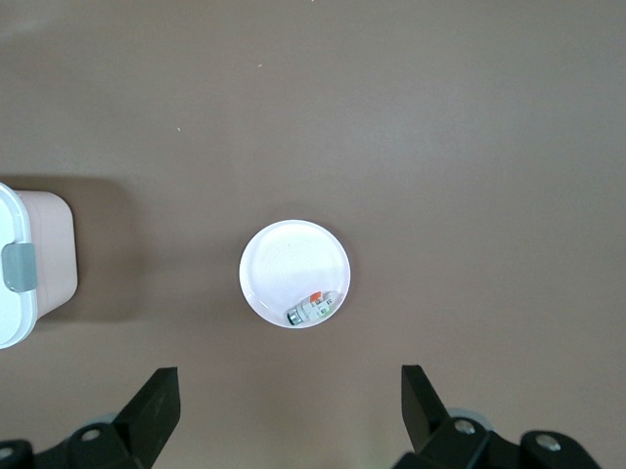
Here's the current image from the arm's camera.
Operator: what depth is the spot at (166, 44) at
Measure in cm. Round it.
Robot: 60 cm.
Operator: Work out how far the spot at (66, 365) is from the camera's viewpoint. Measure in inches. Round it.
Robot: It's about 27 in away.
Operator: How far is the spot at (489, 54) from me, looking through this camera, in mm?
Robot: Depth: 580 mm.
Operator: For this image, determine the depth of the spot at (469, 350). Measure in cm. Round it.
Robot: It's 65 cm away.
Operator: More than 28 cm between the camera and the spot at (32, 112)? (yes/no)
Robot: Yes.
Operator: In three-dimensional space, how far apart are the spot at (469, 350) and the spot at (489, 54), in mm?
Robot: Approximately 484 mm.
